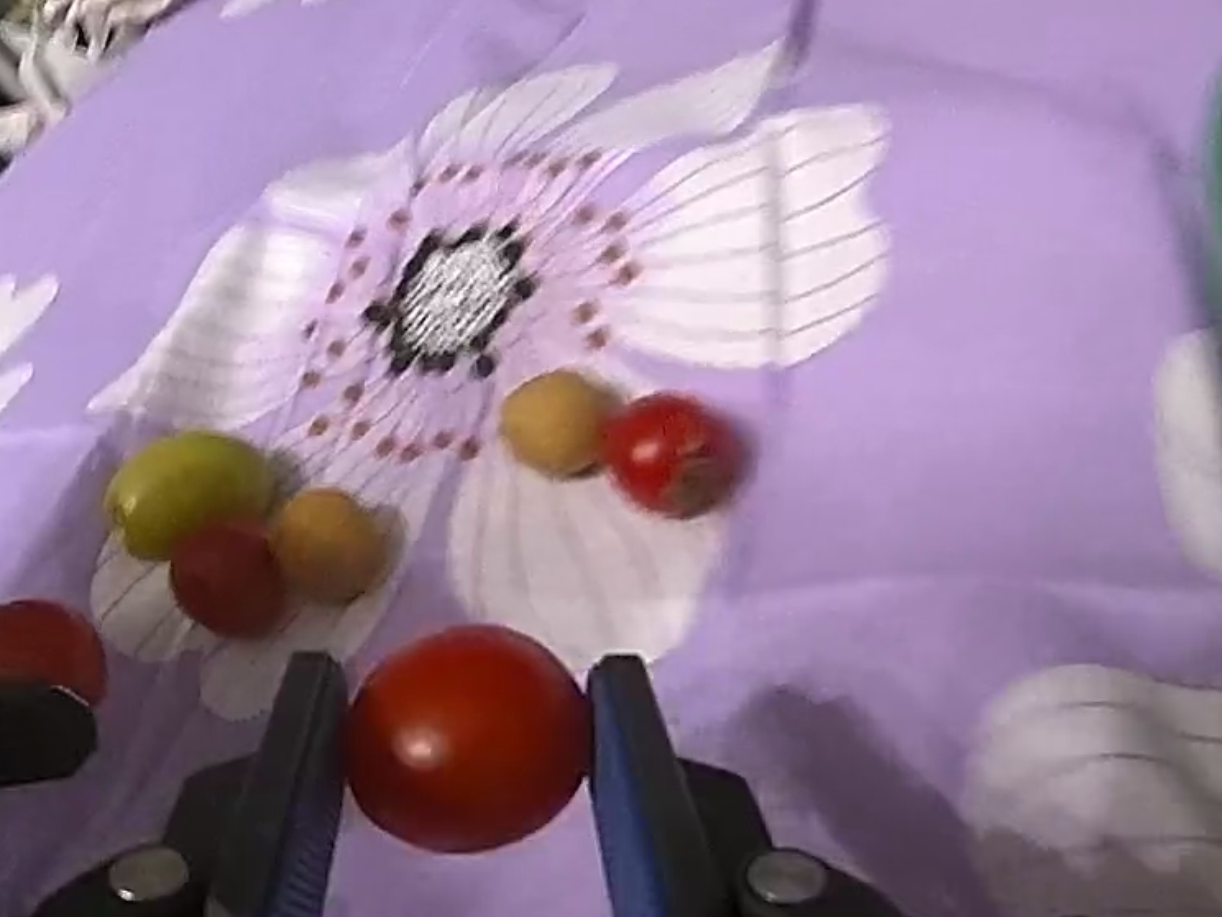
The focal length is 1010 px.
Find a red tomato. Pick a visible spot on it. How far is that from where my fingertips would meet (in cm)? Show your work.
Where the fingertips would meet: at (484, 710), depth ≈ 12.9 cm
Red tomato: at (465, 748), depth ≈ 10.5 cm
Forward = object depth − fingertip depth = 10.5 − 12.9 = -2.4 cm
Right of the fingertips ≈ -0.2 cm
Down from the fingertips ≈ -0.2 cm
Distance = √(forward² + right² + down²) = √((-2.4)² + (-0.2)² + (-0.2)²) = 2.4 cm
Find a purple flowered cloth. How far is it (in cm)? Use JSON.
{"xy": [840, 147], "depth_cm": 23.5}
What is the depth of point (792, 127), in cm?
24.6
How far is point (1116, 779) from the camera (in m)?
0.11
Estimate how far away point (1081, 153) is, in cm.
19.9
